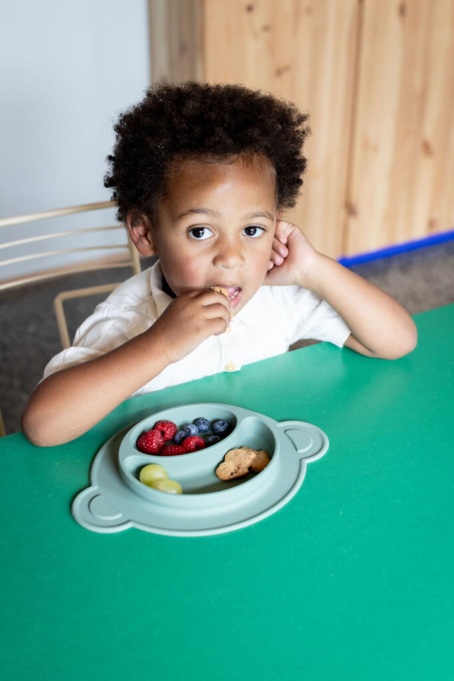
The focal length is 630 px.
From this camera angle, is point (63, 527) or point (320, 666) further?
point (63, 527)

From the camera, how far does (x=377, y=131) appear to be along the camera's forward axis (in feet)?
9.88

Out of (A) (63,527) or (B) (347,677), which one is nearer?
(B) (347,677)

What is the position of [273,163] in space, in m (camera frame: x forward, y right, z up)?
(0.96, 0.07, 0.27)

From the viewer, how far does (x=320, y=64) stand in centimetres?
271

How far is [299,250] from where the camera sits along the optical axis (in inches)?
39.9

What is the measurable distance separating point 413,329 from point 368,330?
0.23 ft

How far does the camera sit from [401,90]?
300 cm

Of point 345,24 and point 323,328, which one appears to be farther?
point 345,24

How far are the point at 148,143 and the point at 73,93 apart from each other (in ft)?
6.97

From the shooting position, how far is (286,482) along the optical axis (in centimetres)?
65

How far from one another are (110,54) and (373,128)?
1261 mm

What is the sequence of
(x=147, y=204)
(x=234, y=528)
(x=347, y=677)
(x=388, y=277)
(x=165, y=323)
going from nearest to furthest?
(x=347, y=677)
(x=234, y=528)
(x=165, y=323)
(x=147, y=204)
(x=388, y=277)

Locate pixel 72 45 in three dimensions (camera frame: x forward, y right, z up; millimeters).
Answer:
(2689, -663, 1267)

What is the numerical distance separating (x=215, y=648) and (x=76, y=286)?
8.94 feet

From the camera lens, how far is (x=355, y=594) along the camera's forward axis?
51cm

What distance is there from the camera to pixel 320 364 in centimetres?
90

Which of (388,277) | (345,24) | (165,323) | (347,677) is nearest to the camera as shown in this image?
(347,677)

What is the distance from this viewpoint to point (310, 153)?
2885mm

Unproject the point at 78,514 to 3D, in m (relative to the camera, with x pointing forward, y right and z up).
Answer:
(0.61, -0.14, -0.17)

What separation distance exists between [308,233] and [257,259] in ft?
7.30

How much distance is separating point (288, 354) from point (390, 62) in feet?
7.97

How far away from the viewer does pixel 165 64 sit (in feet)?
8.93
